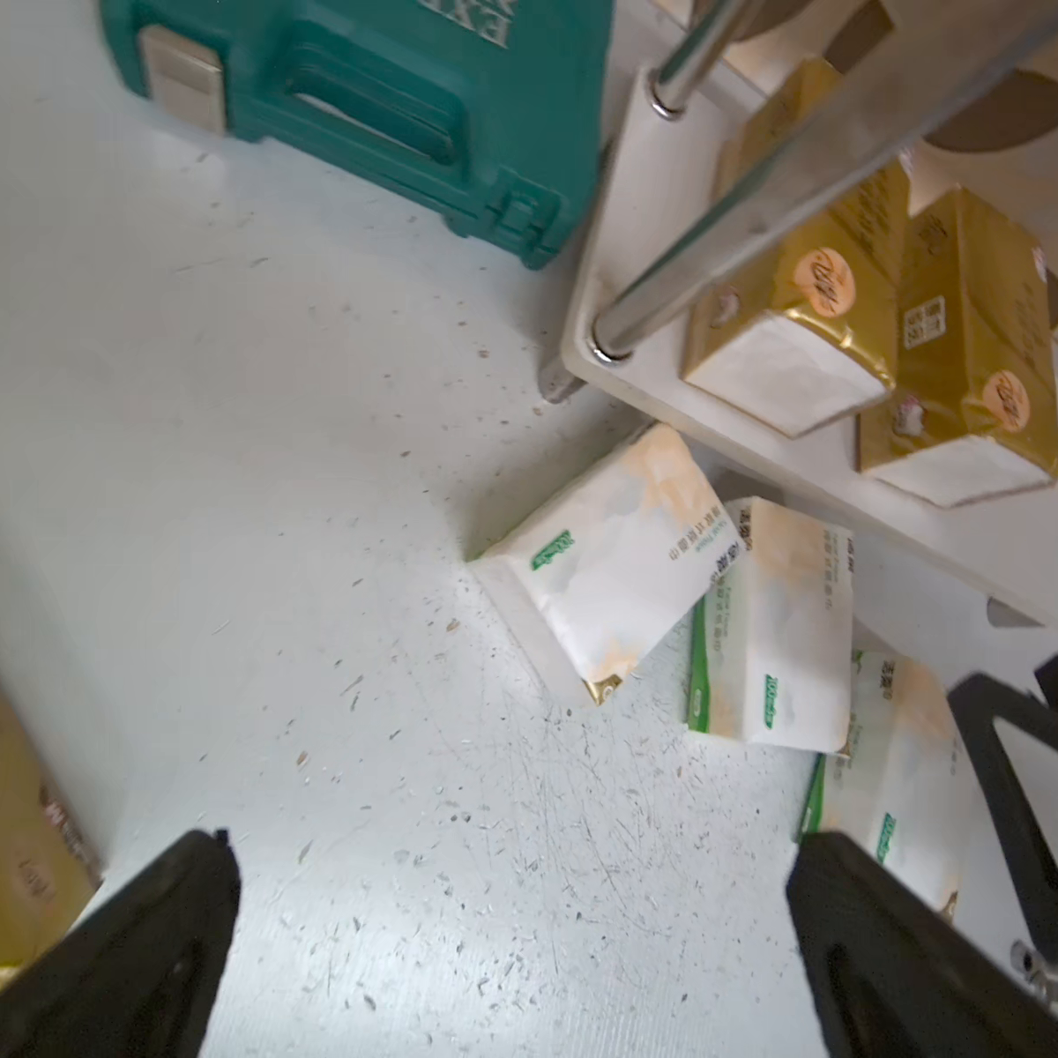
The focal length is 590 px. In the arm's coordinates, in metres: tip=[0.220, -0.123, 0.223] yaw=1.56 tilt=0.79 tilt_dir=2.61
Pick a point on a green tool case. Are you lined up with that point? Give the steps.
Green tool case: at (444, 97)
Spot straight below the gripper: (316, 723)
Error right in the image ≈ 0.038 m
Error up in the image ≈ 0.294 m
Image right, in the arm's axes = (cos(yaw), sin(yaw)) = (cos(1.56), sin(1.56)) = (0.011, 1.000)
Image up, in the arm's axes = (-sin(yaw), cos(yaw)) = (-1.000, 0.011)
Move = error right × image right + error up × image up = 0.038 × (0.011, 1.000) + 0.294 × (-1.000, 0.011) = (-0.294, 0.041) m
New position = tip + move = (0.220, -0.123) + (-0.294, 0.041) = (-0.074, -0.082) m
Length of the move = √((-0.294)² + 0.041²) = 0.297 m
Lined up (within 0.02 m)? 0.297 ≥ 0.02, so no
